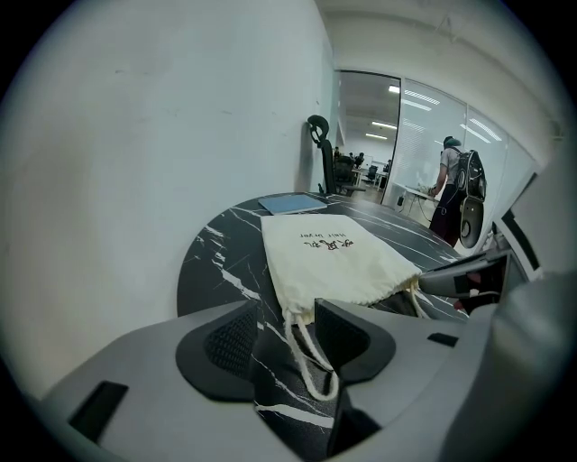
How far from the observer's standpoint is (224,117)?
29.4 centimetres

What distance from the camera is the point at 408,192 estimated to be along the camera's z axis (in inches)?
48.86

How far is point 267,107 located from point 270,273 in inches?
24.17

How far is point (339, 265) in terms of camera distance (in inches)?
7.85

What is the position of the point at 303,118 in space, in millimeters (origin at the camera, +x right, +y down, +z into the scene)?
(109, -774, 756)

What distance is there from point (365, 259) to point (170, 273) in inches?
17.07

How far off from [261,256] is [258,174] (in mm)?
408

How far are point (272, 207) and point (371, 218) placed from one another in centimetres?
34.1

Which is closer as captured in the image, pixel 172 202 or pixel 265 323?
pixel 265 323

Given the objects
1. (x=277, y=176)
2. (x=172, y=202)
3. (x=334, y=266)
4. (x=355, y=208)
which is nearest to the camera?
(x=334, y=266)

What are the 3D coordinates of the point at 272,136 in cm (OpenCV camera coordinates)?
(-6.5, -43.1, 53.2)

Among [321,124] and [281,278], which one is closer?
[281,278]

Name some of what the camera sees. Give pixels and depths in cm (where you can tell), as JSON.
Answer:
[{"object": "backpack", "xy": [471, 175]}, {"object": "bag", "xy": [334, 257], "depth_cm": 21.9}, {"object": "office chair", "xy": [317, 135], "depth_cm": 86.0}]

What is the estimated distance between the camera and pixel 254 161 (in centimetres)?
47.8

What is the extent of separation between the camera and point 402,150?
4.705 ft

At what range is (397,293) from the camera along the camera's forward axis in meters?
0.170

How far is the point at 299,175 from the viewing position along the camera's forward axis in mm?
964

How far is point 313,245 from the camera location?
0.815 ft
